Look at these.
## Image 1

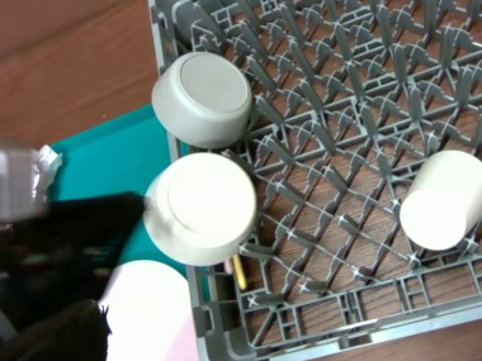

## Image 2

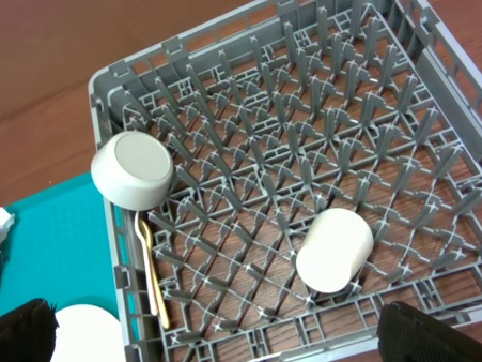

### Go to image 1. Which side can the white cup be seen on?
Right

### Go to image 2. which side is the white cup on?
Right

